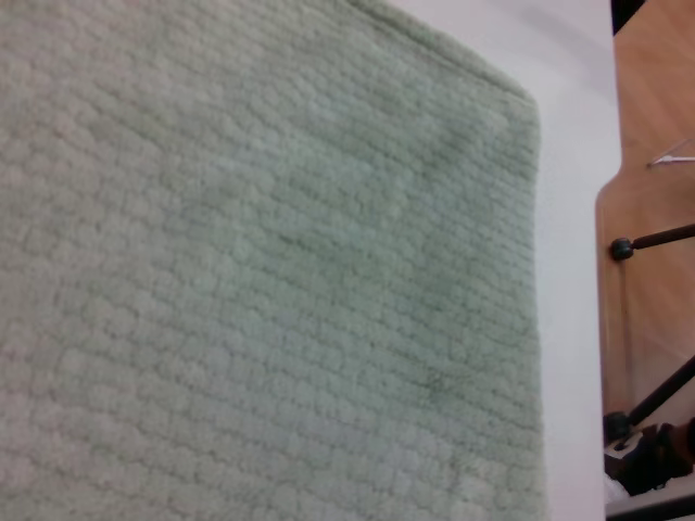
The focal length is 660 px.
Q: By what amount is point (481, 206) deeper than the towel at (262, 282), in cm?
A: 8.2 cm
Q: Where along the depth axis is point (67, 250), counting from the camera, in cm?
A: 22.2 cm
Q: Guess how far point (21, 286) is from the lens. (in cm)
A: 21.0 cm
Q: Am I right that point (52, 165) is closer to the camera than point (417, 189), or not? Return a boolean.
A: true
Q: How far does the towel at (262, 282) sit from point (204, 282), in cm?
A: 2.3 cm
